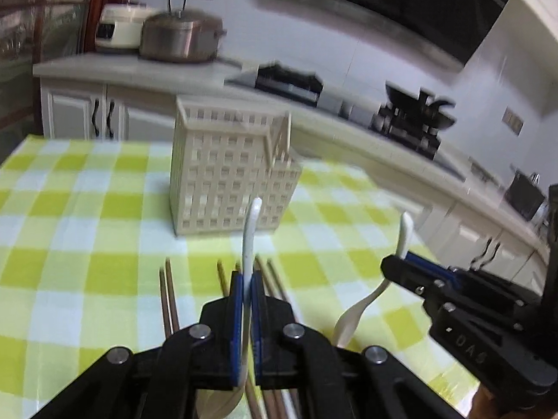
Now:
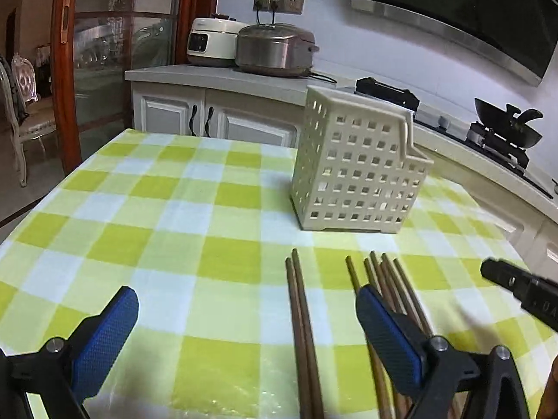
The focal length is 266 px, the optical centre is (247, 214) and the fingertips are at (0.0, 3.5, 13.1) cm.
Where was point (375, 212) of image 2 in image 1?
[246, 217]
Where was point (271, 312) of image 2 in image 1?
[147, 321]
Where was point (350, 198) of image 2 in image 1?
[219, 206]
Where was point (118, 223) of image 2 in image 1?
[20, 246]
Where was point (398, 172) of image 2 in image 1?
[266, 179]
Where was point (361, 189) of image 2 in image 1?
[229, 198]
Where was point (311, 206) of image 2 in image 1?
[181, 216]
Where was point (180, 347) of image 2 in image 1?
[78, 358]
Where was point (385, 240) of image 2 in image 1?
[261, 240]
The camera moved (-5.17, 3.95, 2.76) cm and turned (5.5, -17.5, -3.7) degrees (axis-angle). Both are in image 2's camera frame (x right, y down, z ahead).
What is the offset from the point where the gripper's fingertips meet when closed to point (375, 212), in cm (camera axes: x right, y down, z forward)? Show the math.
In image 1: (246, 217)
Lens distortion: too large to triangulate
Depth ≈ 28.7 cm
Right of the camera ≈ 15.1 cm
Down from the camera ≈ -0.2 cm
From the fingertips = (right, down, depth) - fingertips = (15.1, -0.2, 28.7) - (0.0, 3.5, 13.1) = (15.1, -3.7, 15.6) cm
Between the fingers? no
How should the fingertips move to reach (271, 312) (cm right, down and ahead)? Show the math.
In image 1: (147, 321)
Lens distortion: too large to triangulate
Depth ≈ 20.6 cm
Right of the camera ≈ 2.0 cm
Down from the camera ≈ 8.0 cm
From the fingertips = (right, down, depth) - fingertips = (2.0, 8.0, 20.6) - (0.0, 3.5, 13.1) = (2.0, 4.5, 7.5) cm
Between the fingers? no
